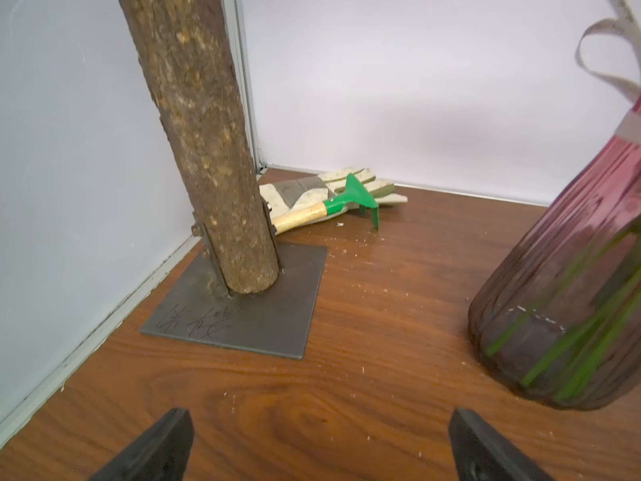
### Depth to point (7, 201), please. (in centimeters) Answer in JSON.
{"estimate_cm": 21.3}

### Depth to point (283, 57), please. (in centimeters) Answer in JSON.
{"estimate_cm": 45.6}

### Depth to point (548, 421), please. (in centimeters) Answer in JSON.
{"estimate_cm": 18.3}

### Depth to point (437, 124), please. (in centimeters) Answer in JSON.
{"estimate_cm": 44.2}

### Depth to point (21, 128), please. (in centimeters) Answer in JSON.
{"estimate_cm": 21.9}

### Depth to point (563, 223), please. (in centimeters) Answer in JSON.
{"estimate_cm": 15.7}

